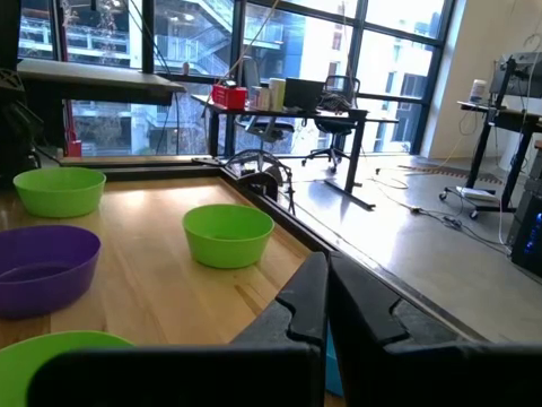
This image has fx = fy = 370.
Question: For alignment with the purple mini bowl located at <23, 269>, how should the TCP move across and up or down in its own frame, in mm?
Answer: 302 mm to the left / 146 mm down.

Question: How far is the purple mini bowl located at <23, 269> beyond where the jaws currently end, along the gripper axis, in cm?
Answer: 24.2 cm.

